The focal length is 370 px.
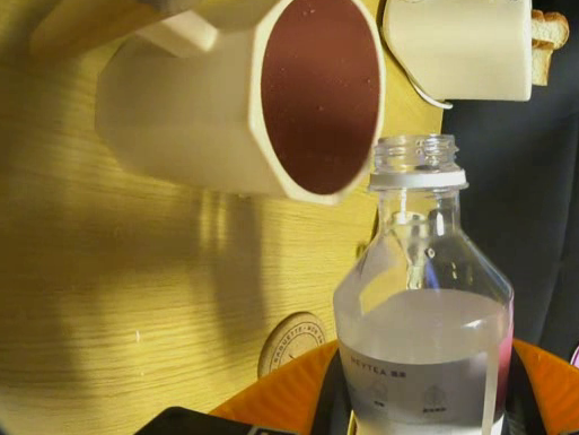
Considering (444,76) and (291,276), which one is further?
(444,76)

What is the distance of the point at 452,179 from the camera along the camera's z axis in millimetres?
99

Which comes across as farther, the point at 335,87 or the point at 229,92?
the point at 335,87

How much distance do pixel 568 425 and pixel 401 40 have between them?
0.397m

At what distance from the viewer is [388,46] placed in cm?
35.9

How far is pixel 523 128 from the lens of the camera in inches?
22.22

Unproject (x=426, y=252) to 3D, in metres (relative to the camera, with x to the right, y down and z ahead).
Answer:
(0.039, 0.012, 0.103)

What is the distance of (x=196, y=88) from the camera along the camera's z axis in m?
0.089

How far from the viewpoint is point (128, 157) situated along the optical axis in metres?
0.145

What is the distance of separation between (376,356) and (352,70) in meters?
0.120

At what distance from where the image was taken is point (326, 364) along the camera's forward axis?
0.128 meters

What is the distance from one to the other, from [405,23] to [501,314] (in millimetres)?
352

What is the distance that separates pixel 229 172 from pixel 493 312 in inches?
3.43

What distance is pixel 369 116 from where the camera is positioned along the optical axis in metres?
0.139

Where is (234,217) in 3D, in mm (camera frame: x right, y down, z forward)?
(-35, 0, 232)

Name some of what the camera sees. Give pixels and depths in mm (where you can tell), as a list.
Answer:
- cream angular cup [245, 90]: 78 mm
- round wooden coaster [292, 342]: 263 mm
- clear glass bottle [424, 335]
- light wooden table [75, 278]
- cream toaster [461, 32]: 291 mm

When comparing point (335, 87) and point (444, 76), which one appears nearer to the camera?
point (335, 87)

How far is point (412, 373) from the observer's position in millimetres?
93
